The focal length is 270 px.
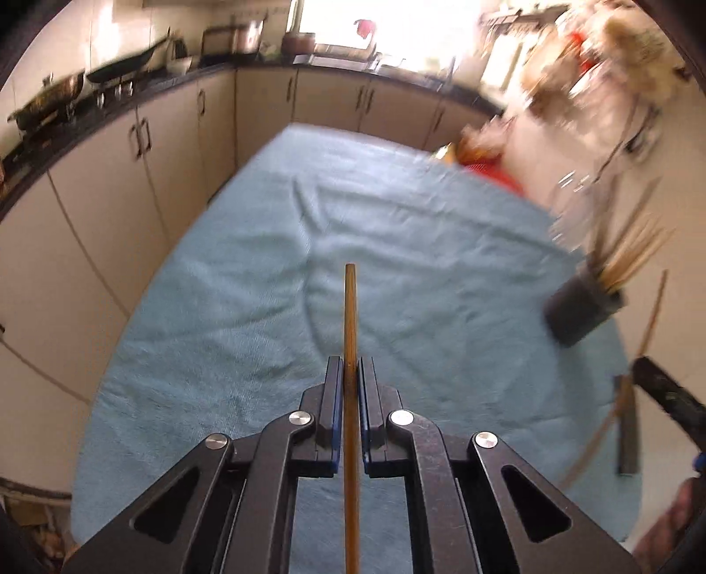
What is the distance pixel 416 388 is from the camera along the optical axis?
0.21 m

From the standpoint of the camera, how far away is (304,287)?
245 mm

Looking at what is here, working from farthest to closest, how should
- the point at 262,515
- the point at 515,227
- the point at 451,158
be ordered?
the point at 451,158, the point at 515,227, the point at 262,515

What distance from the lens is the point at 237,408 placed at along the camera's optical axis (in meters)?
0.17

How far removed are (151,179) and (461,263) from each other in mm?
1082

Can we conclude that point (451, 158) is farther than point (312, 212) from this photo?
Yes

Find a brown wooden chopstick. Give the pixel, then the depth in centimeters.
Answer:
(351,317), 13.7 centimeters

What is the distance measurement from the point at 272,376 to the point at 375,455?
5.57 inches

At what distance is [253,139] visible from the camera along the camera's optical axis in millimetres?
1339

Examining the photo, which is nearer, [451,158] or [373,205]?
[373,205]

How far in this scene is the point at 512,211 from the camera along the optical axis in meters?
0.45

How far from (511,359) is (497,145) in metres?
1.17

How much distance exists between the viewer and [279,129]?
4.221ft

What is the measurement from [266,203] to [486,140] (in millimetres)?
1151

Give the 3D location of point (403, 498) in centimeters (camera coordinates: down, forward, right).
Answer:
(14.5, 15.0, 3.8)

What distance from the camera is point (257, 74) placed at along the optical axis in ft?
3.34

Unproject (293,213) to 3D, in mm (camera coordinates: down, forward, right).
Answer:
(-95, 304, -67)

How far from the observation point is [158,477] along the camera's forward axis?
12.0 cm
